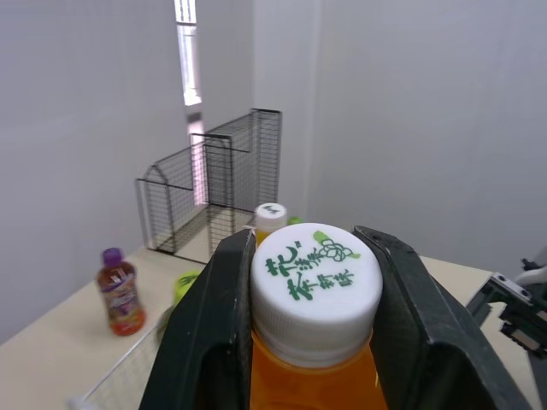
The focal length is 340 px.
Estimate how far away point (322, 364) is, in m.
0.075
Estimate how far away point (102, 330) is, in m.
0.565
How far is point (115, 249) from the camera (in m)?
0.532
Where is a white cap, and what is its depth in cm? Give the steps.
Location: (316, 277)
Opposite edges: (316, 224), (316, 367)
Span in pixels = 367 - 224 = 143 px
Real span: about 3.4 cm
Depth = focal length * real span / span in pixels = 340 * 3.4 / 143 = 8.1 cm
